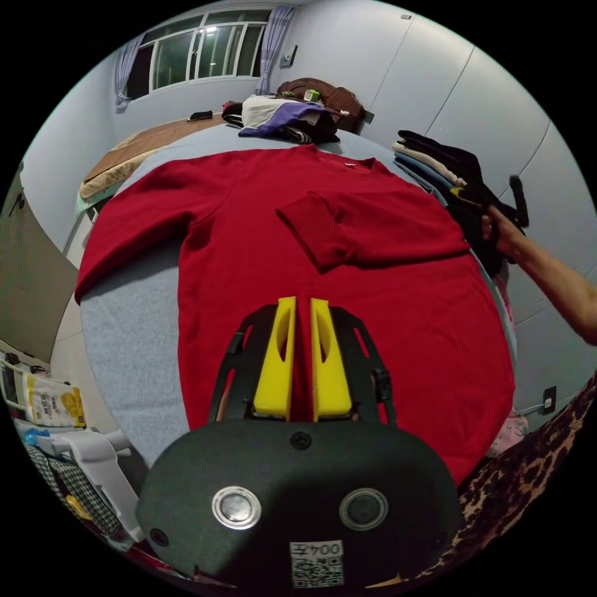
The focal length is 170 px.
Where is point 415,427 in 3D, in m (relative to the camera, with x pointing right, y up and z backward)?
(0.123, -0.133, -0.136)

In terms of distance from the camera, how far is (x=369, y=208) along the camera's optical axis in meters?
0.23

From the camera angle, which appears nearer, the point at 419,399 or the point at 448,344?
the point at 419,399

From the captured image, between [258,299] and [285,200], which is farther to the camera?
[285,200]

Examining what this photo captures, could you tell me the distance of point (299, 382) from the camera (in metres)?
0.14

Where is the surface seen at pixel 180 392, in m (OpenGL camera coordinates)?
(-0.102, -0.075, -0.116)

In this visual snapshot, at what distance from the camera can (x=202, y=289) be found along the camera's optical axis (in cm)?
14.8

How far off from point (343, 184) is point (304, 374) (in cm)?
33.5

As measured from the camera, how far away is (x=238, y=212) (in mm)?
198

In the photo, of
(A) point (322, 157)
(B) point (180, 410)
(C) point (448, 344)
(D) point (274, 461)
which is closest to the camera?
(D) point (274, 461)

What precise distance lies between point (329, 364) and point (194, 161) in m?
0.37

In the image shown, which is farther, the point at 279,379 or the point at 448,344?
the point at 448,344

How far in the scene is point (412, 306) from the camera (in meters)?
0.20

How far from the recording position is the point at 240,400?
0.06 m

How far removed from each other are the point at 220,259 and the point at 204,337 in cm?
8.3

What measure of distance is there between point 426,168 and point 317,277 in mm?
670

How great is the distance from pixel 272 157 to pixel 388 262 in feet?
0.99

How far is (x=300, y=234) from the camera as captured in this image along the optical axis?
0.19 metres

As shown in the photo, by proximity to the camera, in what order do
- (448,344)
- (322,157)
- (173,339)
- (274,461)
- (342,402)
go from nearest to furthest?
(274,461), (342,402), (173,339), (448,344), (322,157)

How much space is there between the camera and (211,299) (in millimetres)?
148

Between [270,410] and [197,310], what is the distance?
11.8 centimetres

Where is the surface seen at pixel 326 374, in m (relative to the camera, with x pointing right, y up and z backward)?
(0.011, -0.031, -0.074)

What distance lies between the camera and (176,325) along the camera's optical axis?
13.8 centimetres
